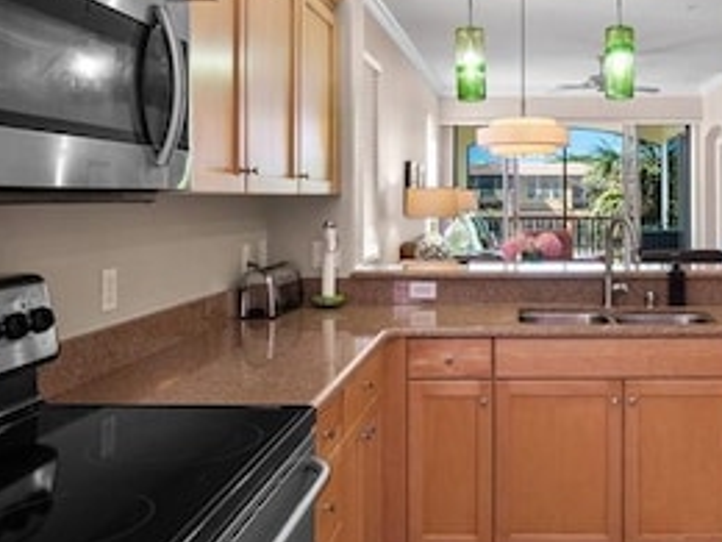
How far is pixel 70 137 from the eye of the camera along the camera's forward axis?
1.39 meters

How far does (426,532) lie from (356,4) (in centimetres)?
214

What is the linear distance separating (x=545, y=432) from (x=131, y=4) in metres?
2.00

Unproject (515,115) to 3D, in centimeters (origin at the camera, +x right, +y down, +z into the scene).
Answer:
(199, -199, 1102)

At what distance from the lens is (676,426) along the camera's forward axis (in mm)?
2885

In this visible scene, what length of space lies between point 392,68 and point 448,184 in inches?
157

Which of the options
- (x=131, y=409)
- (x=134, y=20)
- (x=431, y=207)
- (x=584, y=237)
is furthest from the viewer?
(x=584, y=237)

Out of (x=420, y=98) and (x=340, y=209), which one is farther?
(x=420, y=98)

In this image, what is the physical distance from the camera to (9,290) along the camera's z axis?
5.89ft

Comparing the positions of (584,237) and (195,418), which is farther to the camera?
(584,237)

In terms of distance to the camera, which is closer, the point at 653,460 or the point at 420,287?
the point at 653,460

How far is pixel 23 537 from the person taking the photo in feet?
3.95

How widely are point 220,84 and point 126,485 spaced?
122 centimetres

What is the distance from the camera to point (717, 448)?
2.87m

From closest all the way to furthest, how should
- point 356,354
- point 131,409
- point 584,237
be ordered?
point 131,409 < point 356,354 < point 584,237

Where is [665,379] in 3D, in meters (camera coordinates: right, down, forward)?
(1.02, 0.37, 2.87)

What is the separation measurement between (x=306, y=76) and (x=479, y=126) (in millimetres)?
8280

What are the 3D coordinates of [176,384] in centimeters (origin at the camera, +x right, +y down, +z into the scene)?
(-40, 25, 217)

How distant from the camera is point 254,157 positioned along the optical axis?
261 cm

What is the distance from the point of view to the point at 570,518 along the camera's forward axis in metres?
2.99

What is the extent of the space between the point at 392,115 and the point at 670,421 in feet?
16.2

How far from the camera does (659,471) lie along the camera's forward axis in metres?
2.91

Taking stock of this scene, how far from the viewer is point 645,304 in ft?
11.2
